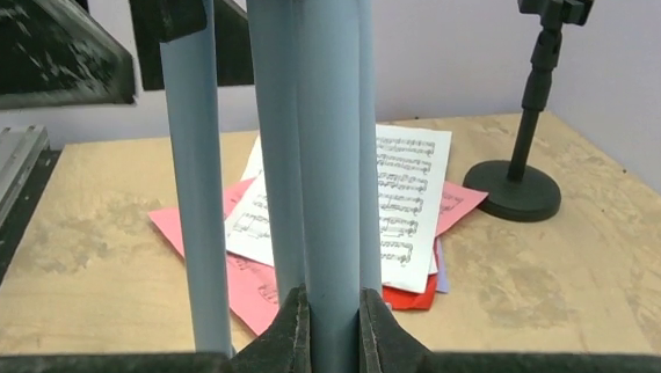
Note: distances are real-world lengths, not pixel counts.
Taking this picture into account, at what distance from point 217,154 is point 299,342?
6.0 cm

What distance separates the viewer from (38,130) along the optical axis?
665 millimetres

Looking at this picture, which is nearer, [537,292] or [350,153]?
[350,153]

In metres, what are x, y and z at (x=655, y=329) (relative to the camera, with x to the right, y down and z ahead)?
(0.275, 0.121, 0.416)

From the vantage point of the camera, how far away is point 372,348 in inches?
3.61

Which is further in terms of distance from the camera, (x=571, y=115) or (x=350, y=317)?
(x=571, y=115)

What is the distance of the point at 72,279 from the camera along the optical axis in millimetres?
451

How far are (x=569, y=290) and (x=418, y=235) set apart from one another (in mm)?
147

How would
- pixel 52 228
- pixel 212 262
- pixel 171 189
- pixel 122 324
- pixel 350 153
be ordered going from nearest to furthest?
pixel 350 153, pixel 212 262, pixel 122 324, pixel 52 228, pixel 171 189

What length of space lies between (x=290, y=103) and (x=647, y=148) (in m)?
0.631

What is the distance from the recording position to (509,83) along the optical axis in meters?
0.771

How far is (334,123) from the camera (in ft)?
0.339

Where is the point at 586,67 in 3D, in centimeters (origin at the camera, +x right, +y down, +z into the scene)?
(36.5, -17.0, 70.2)

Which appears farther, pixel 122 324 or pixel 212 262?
pixel 122 324

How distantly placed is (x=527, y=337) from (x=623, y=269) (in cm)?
14.9

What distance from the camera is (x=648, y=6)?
58.7 cm

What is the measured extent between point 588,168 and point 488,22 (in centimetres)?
24.8

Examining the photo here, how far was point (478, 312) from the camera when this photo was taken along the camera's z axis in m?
0.428

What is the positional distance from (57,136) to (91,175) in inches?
5.14

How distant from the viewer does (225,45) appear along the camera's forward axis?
20.9cm

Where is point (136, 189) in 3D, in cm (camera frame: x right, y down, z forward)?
(-21.8, 0.3, 57.0)

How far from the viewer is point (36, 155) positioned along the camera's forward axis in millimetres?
638

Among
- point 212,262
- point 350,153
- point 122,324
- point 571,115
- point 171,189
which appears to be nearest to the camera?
point 350,153
